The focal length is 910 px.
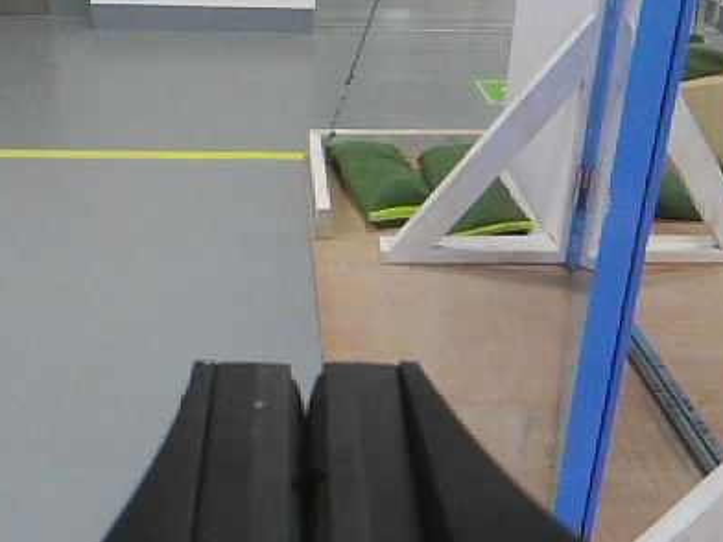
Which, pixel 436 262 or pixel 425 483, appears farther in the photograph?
pixel 436 262

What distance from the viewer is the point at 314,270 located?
2.066 m

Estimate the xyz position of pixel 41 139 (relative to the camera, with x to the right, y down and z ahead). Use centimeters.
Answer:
(-97.2, -39.9, 270.5)

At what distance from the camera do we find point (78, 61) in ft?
11.236

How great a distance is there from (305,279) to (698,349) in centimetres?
80.7

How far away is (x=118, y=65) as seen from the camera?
3.417 metres

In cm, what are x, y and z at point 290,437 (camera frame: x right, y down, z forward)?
(-0.8, 1.9, 10.6)

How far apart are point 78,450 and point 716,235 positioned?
1.479m

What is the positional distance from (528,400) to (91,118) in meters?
1.833

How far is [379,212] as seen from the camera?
2.207 metres

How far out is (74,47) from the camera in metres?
3.602

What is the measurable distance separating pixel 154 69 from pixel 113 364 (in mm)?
1938

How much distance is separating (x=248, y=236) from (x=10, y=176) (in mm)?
767

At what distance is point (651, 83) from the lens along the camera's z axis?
3.008ft

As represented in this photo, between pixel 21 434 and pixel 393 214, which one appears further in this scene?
pixel 393 214

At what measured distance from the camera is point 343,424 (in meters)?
0.107

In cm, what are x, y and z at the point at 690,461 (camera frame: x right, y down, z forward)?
(51.8, 29.9, 152.4)

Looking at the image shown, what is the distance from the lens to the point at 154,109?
9.748 ft

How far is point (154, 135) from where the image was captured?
277.0 cm

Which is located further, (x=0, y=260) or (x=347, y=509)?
(x=0, y=260)

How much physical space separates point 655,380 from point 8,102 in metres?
2.285

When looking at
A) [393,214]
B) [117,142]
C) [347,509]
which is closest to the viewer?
[347,509]

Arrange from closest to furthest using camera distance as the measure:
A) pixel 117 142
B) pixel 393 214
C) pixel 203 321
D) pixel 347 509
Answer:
pixel 347 509, pixel 203 321, pixel 393 214, pixel 117 142
